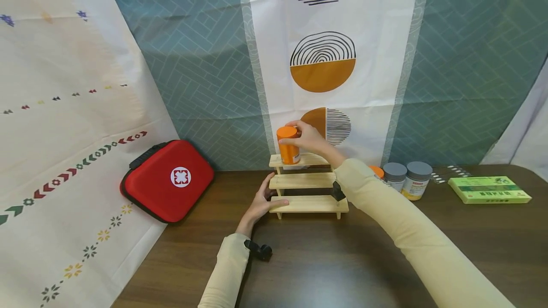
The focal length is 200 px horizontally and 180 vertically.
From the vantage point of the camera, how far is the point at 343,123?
57.4cm

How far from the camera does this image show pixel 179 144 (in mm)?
631

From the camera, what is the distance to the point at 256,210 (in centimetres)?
50.9

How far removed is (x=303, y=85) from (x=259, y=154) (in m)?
0.280

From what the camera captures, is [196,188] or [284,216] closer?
[284,216]

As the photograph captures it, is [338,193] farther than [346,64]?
No

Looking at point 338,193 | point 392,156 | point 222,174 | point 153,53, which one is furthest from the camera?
point 222,174

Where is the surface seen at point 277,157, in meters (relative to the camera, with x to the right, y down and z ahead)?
(0.001, 0.009, 0.593)

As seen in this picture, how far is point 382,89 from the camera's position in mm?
500

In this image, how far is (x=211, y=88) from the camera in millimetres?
511

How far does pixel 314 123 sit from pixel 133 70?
0.476 m

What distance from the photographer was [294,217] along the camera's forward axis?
1.784 ft

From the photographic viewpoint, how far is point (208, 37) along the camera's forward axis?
436 mm

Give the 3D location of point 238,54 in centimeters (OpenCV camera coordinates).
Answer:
(-8.5, -24.7, 45.1)

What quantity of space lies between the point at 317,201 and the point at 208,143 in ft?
1.309

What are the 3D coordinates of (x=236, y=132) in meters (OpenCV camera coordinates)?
(-0.122, -0.074, 0.605)

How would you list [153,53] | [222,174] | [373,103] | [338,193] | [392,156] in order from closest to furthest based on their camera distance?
1. [338,193]
2. [153,53]
3. [373,103]
4. [392,156]
5. [222,174]

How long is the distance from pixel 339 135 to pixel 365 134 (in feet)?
0.236

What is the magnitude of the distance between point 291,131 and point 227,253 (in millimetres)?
333

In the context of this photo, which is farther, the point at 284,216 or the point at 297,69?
the point at 284,216

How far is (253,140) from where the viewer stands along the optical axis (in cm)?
62.3

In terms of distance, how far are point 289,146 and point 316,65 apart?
0.223 meters

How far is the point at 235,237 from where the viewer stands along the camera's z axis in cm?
45.6
